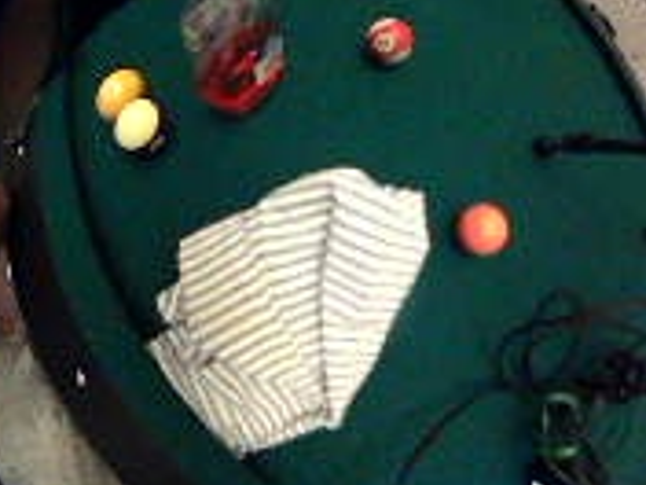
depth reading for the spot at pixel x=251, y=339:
257 mm.
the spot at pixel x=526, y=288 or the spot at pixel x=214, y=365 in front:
The spot at pixel x=214, y=365.
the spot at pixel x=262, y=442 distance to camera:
246 mm.
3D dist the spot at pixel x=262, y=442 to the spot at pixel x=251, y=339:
103 mm.
